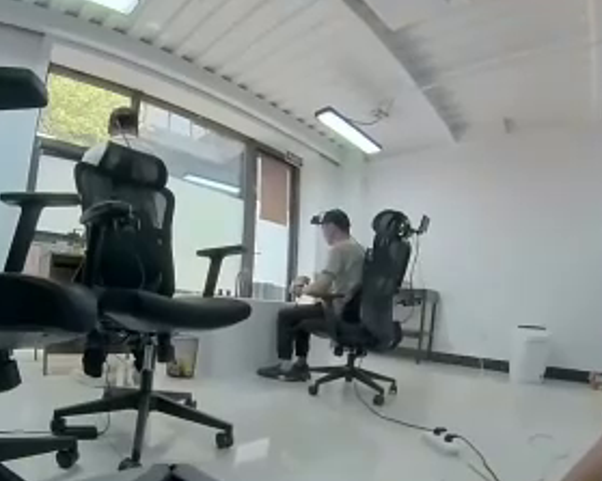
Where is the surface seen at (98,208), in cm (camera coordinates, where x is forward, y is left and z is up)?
(79.6, 55.0, 11.1)

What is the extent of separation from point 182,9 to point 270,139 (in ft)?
6.68

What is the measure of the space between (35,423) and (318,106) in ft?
13.78

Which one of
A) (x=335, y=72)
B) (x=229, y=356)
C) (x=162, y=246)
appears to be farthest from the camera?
(x=335, y=72)

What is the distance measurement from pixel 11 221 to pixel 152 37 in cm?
213.5

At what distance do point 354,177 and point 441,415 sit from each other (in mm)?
3858

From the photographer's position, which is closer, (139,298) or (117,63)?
(139,298)

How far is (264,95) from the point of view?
151.32 inches

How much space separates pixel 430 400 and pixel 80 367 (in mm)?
2346

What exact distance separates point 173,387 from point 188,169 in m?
2.46

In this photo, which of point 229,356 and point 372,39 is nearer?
point 229,356

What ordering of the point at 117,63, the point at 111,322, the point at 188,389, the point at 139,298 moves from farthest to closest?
the point at 117,63, the point at 188,389, the point at 111,322, the point at 139,298

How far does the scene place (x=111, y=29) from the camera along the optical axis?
2449 millimetres

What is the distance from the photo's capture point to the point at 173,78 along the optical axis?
3018mm

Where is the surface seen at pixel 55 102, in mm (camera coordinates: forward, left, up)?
(2308, 2043, 1371)

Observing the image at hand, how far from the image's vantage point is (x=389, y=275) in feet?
7.24

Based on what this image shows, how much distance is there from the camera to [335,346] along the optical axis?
225.1cm

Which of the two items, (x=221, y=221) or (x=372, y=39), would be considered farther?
(x=221, y=221)

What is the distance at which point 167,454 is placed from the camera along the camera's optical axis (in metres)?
0.87

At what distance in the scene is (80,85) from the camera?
8.296 ft

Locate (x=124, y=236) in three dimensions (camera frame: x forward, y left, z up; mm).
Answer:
(1175, 688, 36)

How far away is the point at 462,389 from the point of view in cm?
257.3

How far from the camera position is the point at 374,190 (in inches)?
197.44
